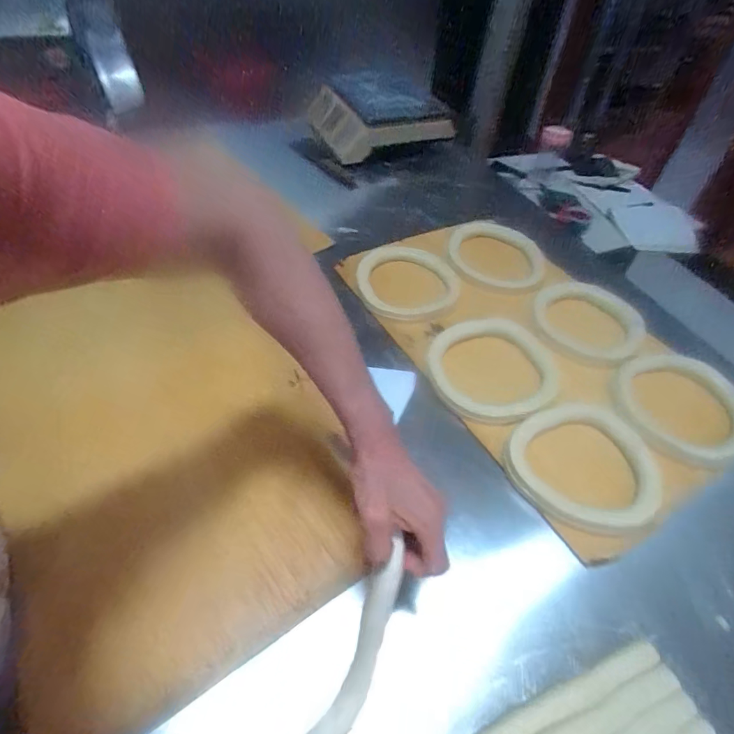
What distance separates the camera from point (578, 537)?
20.64 inches

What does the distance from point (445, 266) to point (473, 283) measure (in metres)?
0.074

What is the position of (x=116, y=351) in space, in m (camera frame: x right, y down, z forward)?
(-0.368, -0.023, 0.634)

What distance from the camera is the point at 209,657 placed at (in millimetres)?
425

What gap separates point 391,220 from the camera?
53.03 inches

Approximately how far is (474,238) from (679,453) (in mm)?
730

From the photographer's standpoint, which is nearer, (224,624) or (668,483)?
(224,624)

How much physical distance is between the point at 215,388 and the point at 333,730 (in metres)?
0.459

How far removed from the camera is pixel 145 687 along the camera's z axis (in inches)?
15.85

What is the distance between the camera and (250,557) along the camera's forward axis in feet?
1.637

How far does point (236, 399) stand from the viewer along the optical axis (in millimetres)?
661

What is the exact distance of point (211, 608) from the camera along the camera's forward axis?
1.502 ft

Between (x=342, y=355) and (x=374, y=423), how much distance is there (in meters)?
0.067

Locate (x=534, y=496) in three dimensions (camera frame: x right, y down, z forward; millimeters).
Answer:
(224, 173, 551)

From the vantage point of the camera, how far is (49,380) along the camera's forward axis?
61.0 cm

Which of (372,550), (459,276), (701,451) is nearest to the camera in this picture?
(372,550)

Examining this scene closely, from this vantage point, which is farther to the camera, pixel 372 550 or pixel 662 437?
pixel 662 437

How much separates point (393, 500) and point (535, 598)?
928 millimetres

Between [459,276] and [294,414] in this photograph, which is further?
[459,276]

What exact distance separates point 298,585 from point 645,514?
438 mm

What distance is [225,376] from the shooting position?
2.161 feet

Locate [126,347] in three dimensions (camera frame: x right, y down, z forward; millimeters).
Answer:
(-355, -28, 637)

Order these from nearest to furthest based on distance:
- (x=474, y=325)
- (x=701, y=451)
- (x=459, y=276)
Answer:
(x=701, y=451) → (x=474, y=325) → (x=459, y=276)
